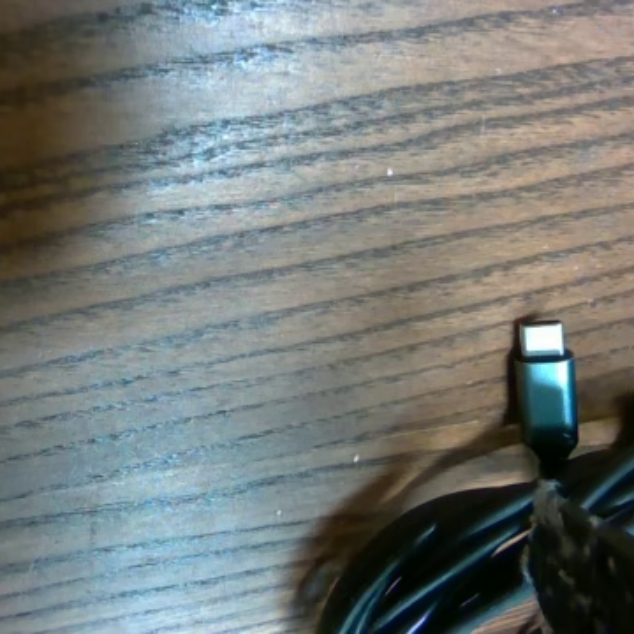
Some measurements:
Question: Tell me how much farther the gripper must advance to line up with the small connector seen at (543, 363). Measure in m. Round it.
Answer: about 0.03 m

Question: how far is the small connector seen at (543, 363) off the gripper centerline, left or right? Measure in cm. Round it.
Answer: right by 6 cm

